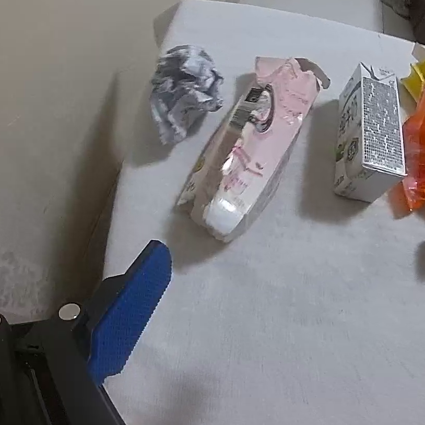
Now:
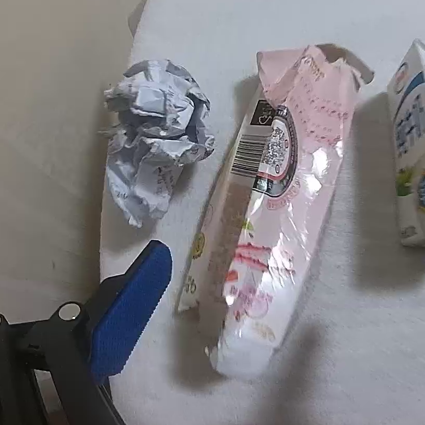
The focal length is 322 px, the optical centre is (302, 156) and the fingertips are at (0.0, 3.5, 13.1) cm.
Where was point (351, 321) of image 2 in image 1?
[292, 234]
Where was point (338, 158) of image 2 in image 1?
[298, 123]
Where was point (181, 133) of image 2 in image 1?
[205, 91]
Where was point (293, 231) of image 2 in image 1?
[265, 155]
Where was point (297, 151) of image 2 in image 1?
[274, 114]
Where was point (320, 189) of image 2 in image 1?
[284, 138]
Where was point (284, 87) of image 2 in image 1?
[271, 78]
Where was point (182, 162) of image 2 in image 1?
[202, 107]
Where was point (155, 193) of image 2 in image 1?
[179, 125]
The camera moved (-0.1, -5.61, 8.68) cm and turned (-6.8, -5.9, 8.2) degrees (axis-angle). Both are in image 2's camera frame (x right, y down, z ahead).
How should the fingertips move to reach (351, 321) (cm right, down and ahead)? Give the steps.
Match in image 1: (292, 234)
Lens distortion: too large to triangulate
Estimated depth ~ 14.8 cm
Right of the camera ~ 2.5 cm
Down from the camera ~ 8.5 cm
Offset = (right, down, depth) - fingertips = (2.5, 8.5, 14.8) - (0.0, 3.5, 13.1) = (2.5, 5.0, 1.7) cm
Would the fingertips close on that exact spot? no
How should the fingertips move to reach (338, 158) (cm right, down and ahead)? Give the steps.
Match in image 1: (298, 123)
Lens distortion: small
Without the rotation = (298, 123) rotated by (6.8, 5.9, -8.2) degrees = (324, 82)
Shift in y = 82 - 158 = -76 px
Pixels from centre = 82 - 156 = -74 px
Depth = (focal length * move down - pixels from centre * move ahead) / shift = (322 * (-5.61) - (-74) * 8.68) / (-76) = (-1806.42 - (-642.32)) / (-76) = -1164.1 / (-76) = 15.3 cm
Right of the camera = (x - centre x) * depth / focal length = (338 - 302) * 15.3 / 322 = 1.7 cm
Down from the camera = (y - centre y) * depth / focal length = (158 - 156) * 15.3 / 322 = 0.1 cm
Offset = (right, down, depth) - fingertips = (1.7, 0.1, 15.3) - (0.0, 3.5, 13.1) = (1.7, -3.4, 2.2) cm
Would the fingertips close on that exact spot? no
